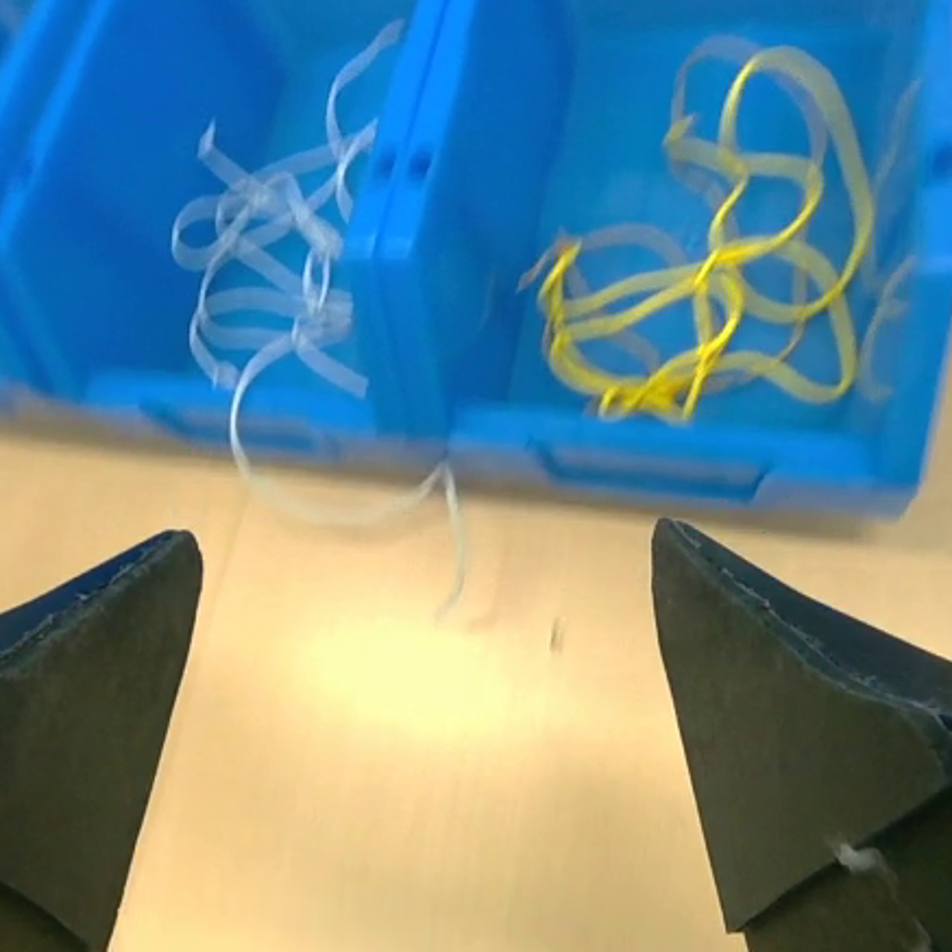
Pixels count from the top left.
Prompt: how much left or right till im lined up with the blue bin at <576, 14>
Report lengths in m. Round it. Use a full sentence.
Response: Taken left-right from the claw, the blue bin at <576, 14> is located 0.06 metres to the right.

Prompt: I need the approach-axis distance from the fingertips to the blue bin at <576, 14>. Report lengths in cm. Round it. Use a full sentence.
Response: The remaining forward travel before the fingers are even with the blue bin at <576, 14> is 29 centimetres.

